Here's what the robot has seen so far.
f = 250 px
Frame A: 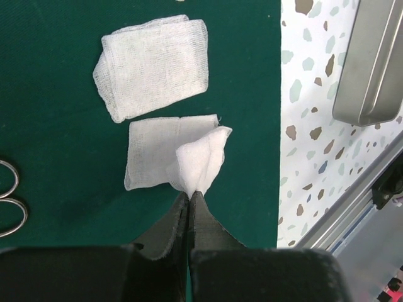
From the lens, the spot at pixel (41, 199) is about 14.1 centimeters away.
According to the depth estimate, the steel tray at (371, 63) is 22.7 centimeters from the camera.
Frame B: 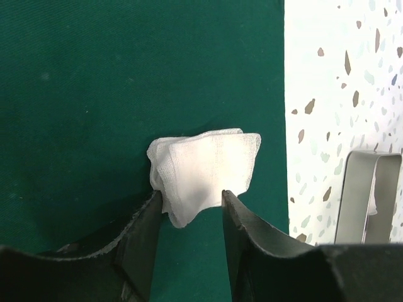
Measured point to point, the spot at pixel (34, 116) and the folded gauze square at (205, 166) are 9.2 centimeters apart.
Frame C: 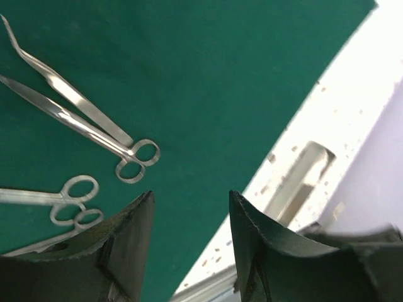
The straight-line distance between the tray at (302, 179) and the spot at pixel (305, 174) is 1.2 centimeters.
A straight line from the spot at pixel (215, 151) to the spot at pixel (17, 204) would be 20.0 centimeters long.
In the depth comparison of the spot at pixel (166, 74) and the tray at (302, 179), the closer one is the spot at pixel (166, 74).
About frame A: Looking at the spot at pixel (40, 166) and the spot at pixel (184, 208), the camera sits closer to the spot at pixel (184, 208).
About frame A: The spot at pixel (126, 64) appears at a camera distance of 13.7 centimeters.
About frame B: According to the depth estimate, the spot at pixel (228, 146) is 16.1 centimeters from the camera.
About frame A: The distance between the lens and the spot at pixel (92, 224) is 16.4 centimeters.
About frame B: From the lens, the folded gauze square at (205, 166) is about 15.5 centimeters away.
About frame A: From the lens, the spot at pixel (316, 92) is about 24.1 centimeters away.
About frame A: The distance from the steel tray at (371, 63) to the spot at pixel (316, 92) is 5.3 centimeters.
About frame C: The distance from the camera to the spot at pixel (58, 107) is 17.3 centimeters.
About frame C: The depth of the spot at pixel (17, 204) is 18.9 centimeters.
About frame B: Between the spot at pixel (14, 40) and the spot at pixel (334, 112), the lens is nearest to the spot at pixel (14, 40).
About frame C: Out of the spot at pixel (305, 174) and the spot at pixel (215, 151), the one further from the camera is the spot at pixel (305, 174).
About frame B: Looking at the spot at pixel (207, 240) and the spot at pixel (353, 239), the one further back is the spot at pixel (353, 239).
